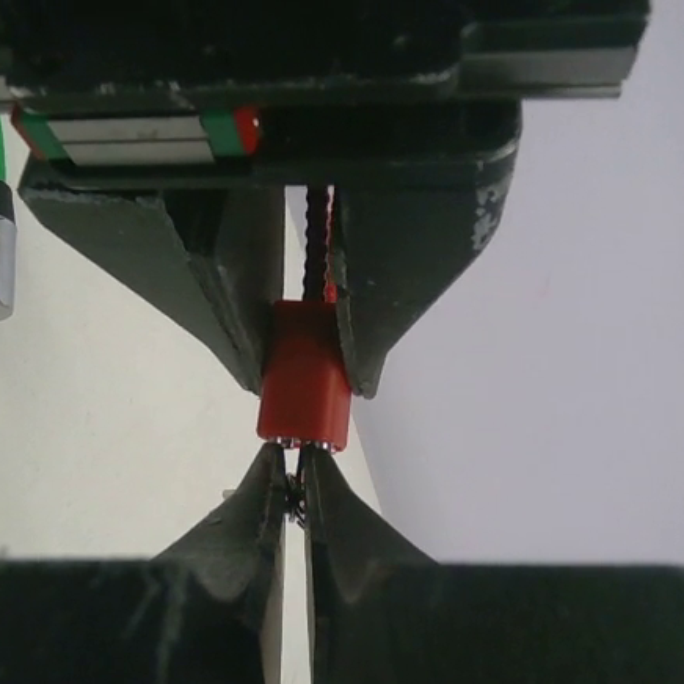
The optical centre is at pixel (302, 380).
Using the camera axes x forward, y left, z up, what are the x, y, z coordinates of the rigid red lock in inches? (5.2, 0.0, -0.1)
